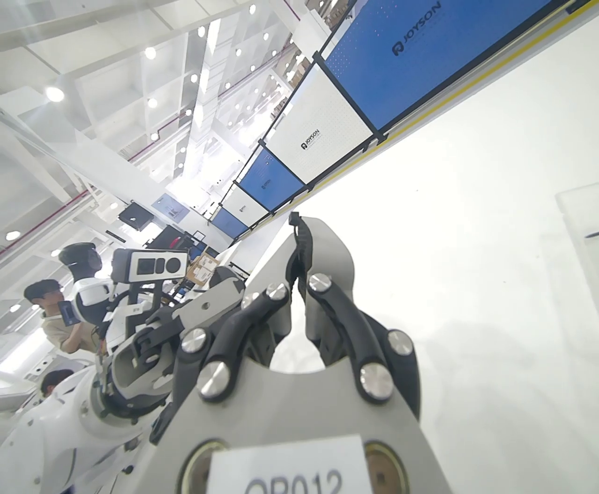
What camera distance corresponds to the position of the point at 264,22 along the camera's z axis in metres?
6.26

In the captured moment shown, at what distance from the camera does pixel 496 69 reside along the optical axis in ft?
4.85

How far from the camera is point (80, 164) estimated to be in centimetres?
458.0

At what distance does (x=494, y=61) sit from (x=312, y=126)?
1669 mm

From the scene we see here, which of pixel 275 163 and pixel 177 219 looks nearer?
pixel 275 163

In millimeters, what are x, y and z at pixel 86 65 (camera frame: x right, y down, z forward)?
(-4265, -3325, 4055)

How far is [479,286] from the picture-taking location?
6.89 inches

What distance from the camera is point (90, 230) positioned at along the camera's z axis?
18.403 ft

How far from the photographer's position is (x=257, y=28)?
6.20m

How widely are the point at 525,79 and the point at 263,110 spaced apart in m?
7.39

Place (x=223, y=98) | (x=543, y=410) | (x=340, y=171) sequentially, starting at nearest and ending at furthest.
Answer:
1. (x=543, y=410)
2. (x=340, y=171)
3. (x=223, y=98)

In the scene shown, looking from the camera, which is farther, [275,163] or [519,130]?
[275,163]

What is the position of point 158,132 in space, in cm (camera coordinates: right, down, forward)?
(-418.0, -298.2, 604.7)

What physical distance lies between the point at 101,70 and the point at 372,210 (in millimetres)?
7030

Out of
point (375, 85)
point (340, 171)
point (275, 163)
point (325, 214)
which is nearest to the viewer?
point (325, 214)

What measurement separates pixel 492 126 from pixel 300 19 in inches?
348.49

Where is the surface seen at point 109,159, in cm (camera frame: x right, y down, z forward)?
(-450.7, -176.7, 482.9)

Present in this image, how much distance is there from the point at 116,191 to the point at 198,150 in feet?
7.90

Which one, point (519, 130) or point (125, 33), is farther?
point (125, 33)

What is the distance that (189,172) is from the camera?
628.2cm

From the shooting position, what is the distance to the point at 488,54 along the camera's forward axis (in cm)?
158.9

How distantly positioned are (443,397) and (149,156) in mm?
7785

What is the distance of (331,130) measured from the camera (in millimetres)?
2565
